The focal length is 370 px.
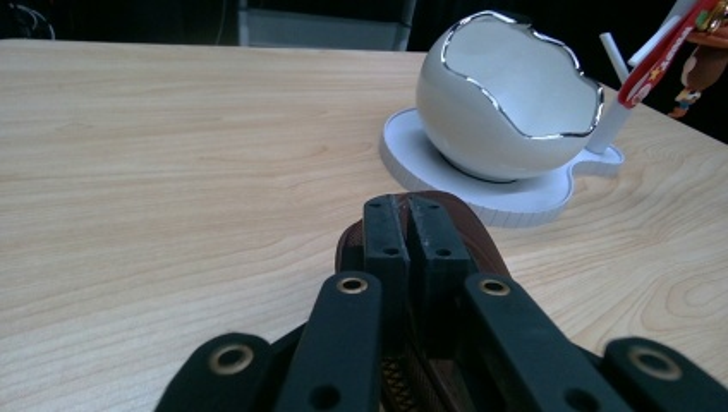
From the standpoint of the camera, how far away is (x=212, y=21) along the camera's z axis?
160.0 cm

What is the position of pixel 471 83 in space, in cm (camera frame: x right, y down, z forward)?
(6.8, -7.7, 23.3)

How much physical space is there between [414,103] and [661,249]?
0.265 meters

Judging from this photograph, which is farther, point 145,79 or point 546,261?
point 145,79

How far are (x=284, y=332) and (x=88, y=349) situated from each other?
0.267ft

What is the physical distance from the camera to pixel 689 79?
0.306 meters

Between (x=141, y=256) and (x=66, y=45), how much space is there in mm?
313

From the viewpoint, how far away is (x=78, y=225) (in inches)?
7.97

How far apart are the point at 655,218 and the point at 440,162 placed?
0.654ft

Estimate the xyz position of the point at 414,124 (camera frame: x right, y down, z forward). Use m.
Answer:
(0.049, -0.075, 0.345)

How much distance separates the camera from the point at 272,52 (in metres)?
0.460

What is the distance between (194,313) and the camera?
0.580 ft

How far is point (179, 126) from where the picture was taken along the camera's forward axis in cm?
29.5

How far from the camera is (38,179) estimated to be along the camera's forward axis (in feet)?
0.729

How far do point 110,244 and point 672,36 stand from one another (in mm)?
417

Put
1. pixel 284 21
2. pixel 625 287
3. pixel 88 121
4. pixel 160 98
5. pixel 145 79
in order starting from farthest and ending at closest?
pixel 284 21 → pixel 145 79 → pixel 160 98 → pixel 88 121 → pixel 625 287

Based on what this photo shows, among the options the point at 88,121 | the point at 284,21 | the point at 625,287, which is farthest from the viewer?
the point at 284,21

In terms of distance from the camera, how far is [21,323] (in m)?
0.158

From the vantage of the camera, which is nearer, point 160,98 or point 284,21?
point 160,98

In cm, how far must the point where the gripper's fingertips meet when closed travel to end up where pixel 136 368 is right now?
12.8

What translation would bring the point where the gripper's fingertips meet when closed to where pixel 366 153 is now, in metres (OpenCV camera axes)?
(-0.007, -0.051, 0.205)

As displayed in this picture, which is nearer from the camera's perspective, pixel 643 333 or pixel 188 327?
pixel 188 327

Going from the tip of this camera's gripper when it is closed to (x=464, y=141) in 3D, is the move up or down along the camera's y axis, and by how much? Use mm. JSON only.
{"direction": "up", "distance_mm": 51}

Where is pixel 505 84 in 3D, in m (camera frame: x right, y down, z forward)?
(0.123, -0.103, 0.317)

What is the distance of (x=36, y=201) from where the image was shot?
209 mm

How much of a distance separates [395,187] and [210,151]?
142mm

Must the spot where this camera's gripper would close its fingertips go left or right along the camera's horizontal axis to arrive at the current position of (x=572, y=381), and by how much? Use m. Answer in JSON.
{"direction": "right", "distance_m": 0.017}
